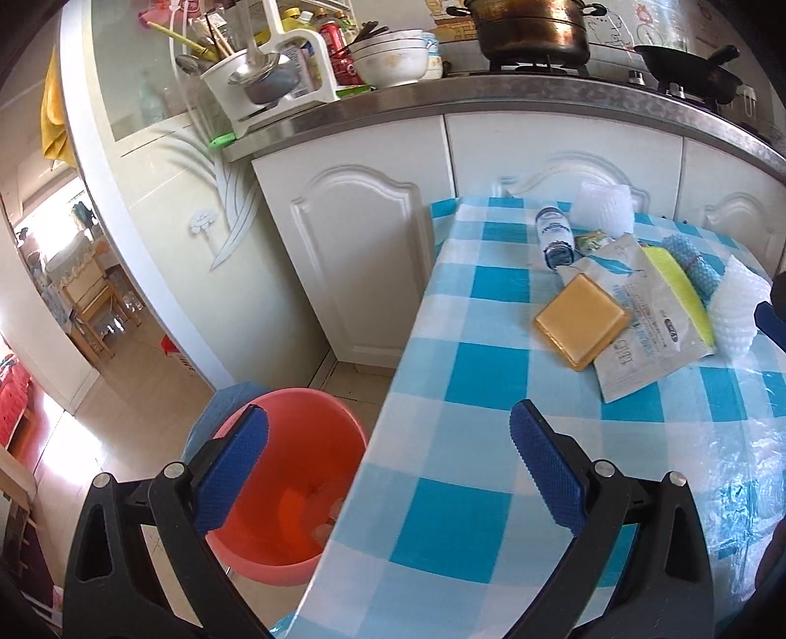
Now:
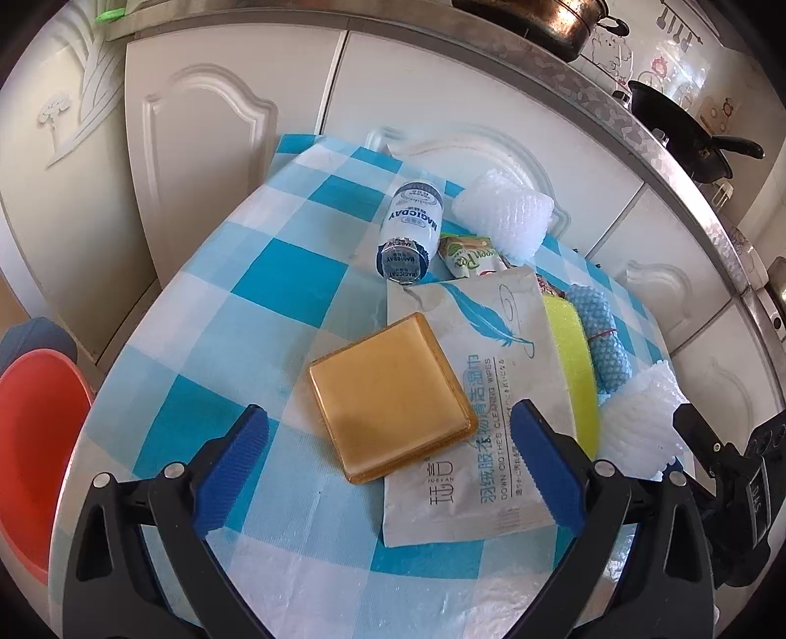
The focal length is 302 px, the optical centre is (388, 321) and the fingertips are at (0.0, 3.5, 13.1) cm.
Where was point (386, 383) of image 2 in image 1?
[579, 308]
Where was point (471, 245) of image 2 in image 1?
[592, 236]
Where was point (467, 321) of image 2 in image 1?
[606, 270]
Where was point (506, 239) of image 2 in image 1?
[611, 225]
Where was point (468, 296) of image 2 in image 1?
[601, 257]
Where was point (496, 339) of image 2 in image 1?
[624, 274]
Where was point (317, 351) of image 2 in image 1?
[535, 312]
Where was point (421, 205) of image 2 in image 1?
[556, 220]
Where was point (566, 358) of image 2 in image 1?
[668, 276]
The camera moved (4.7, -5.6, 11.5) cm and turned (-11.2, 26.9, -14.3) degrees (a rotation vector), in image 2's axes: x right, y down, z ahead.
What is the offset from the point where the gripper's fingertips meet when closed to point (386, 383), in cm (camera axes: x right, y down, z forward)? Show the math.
Match in image 1: (579, 308)
Lens distortion: large, but it mostly cancels out here
With the camera's turn undone = (579, 308) rotated by (11.2, -26.9, 14.3) degrees = (423, 279)
Parallax in y = 279 - 383 = -104 px
Pixels from centre = 279 - 321 = -42 px
Depth = (focal length * move down - pixels from centre * move ahead) / parallax = (302 * (-5.6) - (-42) * 11.5) / (-104) = (-1691.2 - (-483)) / (-104) = -1208.2 / (-104) = 11.6 cm
Right of the camera = (x - centre x) * depth / focal length = (386 - 388) * 11.6 / 302 = -0.1 cm
Down from the camera = (y - centre y) * depth / focal length = (383 - 321) * 11.6 / 302 = 2.4 cm
From the fingertips = (right, down, depth) - fingertips = (-0.1, 2.4, 11.6) - (0.0, 3.5, 13.1) = (-0.1, -1.1, -1.5) cm
Would the fingertips close on that exact spot? maybe
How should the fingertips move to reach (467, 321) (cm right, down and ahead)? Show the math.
Match in image 1: (606, 270)
Lens distortion: large, but it mostly cancels out here
With the camera's turn undone = (606, 270) rotated by (11.2, -26.9, 14.3) degrees = (451, 254)
Parallax in y = 254 - 321 = -67 px
Pixels from centre = 254 - 321 = -67 px
Depth = (focal length * move down - pixels from centre * move ahead) / parallax = (302 * (-5.6) - (-67) * 11.5) / (-67) = (-1691.2 - (-770.5)) / (-67) = -920.7 / (-67) = 13.7 cm
Right of the camera = (x - centre x) * depth / focal length = (467 - 388) * 13.7 / 302 = 3.6 cm
Down from the camera = (y - centre y) * depth / focal length = (321 - 321) * 13.7 / 302 = 0.0 cm
From the fingertips = (right, down, depth) - fingertips = (3.6, 0.0, 13.7) - (0.0, 3.5, 13.1) = (3.6, -3.5, 0.6) cm
Would the fingertips close on that exact spot? no
